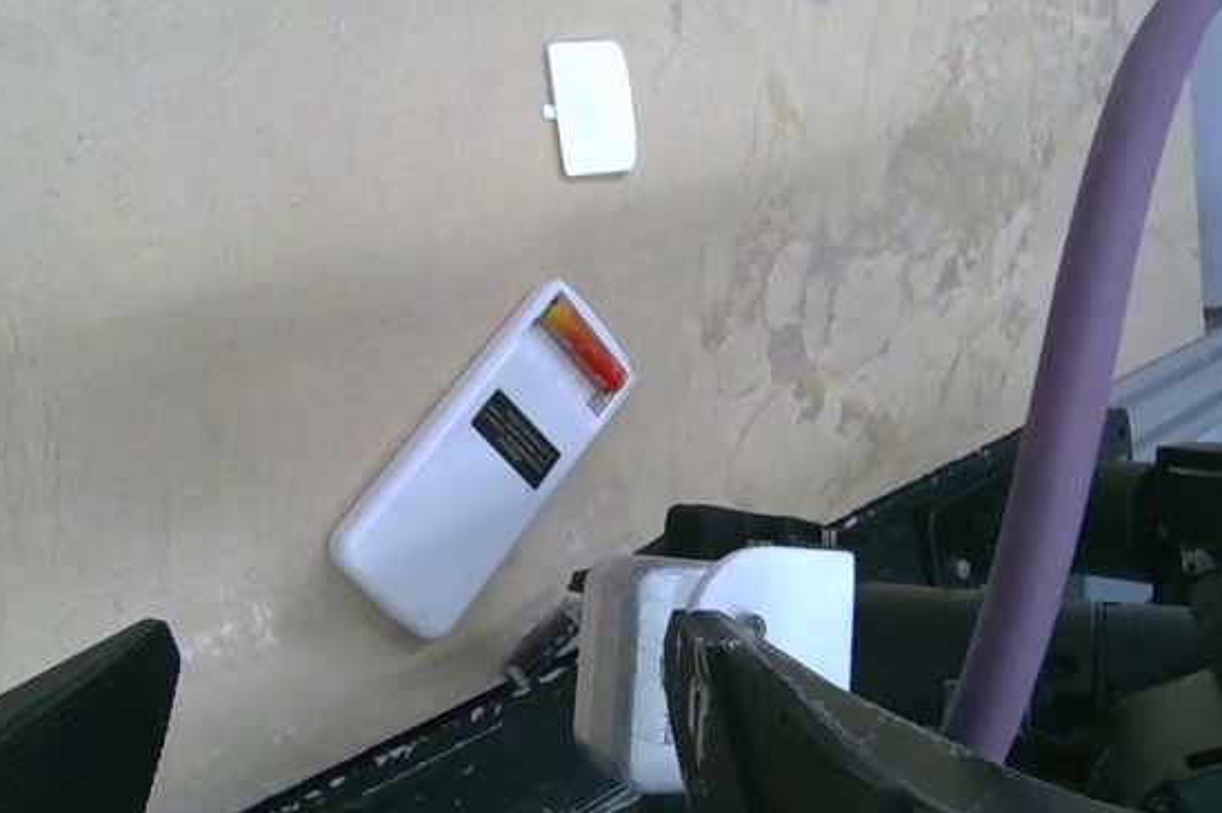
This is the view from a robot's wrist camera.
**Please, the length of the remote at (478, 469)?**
5.2 inches

